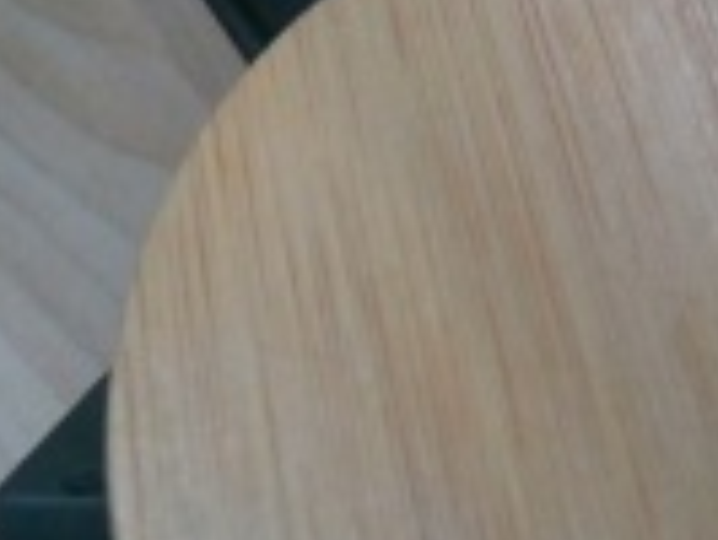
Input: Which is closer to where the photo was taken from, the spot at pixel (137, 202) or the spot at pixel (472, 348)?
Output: spot at pixel (472, 348)
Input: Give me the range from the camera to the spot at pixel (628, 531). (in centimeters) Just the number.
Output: 5.2
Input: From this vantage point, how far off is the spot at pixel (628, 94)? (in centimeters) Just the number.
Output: 6.0
